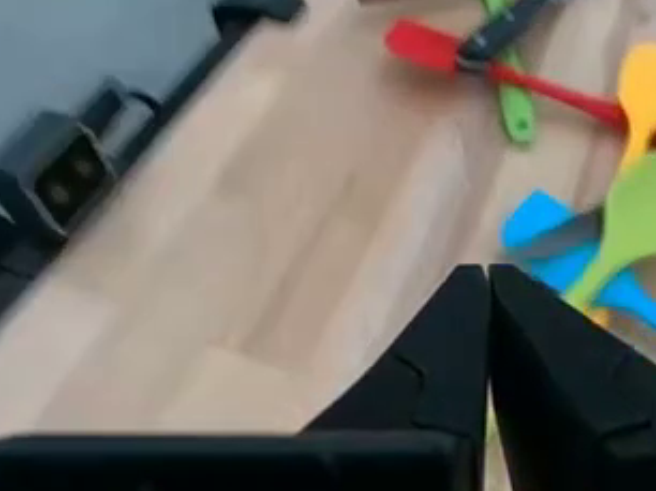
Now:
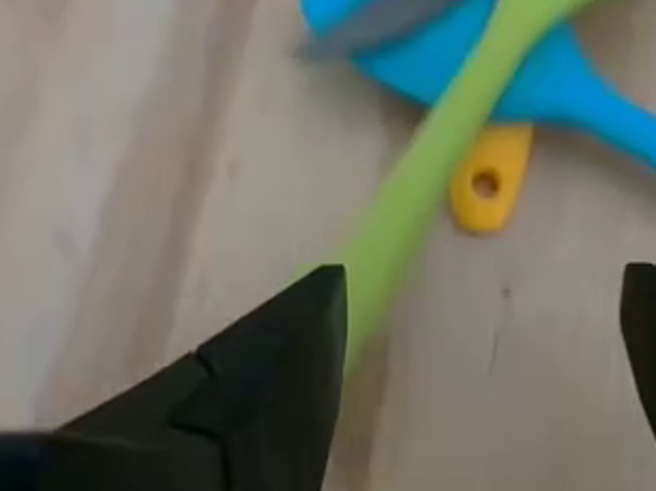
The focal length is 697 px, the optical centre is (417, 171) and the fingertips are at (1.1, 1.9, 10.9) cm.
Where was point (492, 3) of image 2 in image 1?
[595, 250]
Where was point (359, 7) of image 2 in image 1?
[531, 242]
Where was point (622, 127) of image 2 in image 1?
out of view
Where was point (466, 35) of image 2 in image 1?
[582, 262]
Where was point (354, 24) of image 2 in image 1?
[528, 250]
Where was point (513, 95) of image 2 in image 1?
[605, 294]
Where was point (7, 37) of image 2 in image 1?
[346, 234]
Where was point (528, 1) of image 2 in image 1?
[614, 253]
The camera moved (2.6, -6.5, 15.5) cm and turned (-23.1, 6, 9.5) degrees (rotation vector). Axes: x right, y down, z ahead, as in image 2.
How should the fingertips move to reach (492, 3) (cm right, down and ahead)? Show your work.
In image 1: (595, 250)
Lens distortion: small
Corrected for the turn = (595, 250) rotated by (23.1, -6, -9.5) degrees = (511, -61)
Parallax in y = -61 - 3 = -64 px
Pixels from centre = -61 - 171 = -232 px
Depth = (focal length * move down - pixels from centre * move ahead) / parallax = (697 * (-6.5) - (-232) * 15.5) / (-64) = (-4530.5 - (-3596)) / (-64) = -934.5 / (-64) = 14.6 cm
Right of the camera = (x - centre x) * depth / focal length = (492 - 417) * 14.6 / 697 = 1.6 cm
Down from the camera = (y - centre y) * depth / focal length = (3 - 171) * 14.6 / 697 = -3.5 cm
From the fingertips = (right, down, depth) - fingertips = (1.6, -3.5, 14.6) - (1.1, 1.9, 10.9) = (0.5, -5.4, 3.7) cm
Would closing now pinch that exact spot? no
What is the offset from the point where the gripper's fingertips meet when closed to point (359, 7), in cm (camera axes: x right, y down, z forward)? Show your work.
In image 1: (531, 242)
Lens distortion: small
Corrected for the turn = (531, 242) rotated by (23.1, -6, -9.5) degrees = (446, -59)
Parallax in x = 446 - 359 = 87 px
Pixels from centre = 446 - 417 = 29 px
Depth = (focal length * move right - pixels from centre * move ahead) / parallax = (697 * 2.6 - 29 * 15.5) / 87 = (1812.2 - 449.5) / 87 = 1362.7 / 87 = 15.7 cm
Right of the camera = (x - centre x) * depth / focal length = (359 - 417) * 15.7 / 697 = -1.3 cm
Down from the camera = (y - centre y) * depth / focal length = (7 - 171) * 15.7 / 697 = -3.7 cm
From the fingertips = (right, down, depth) - fingertips = (-1.3, -3.7, 15.7) - (1.1, 1.9, 10.9) = (-2.4, -5.6, 4.8) cm
Would closing now pinch that exact spot? no
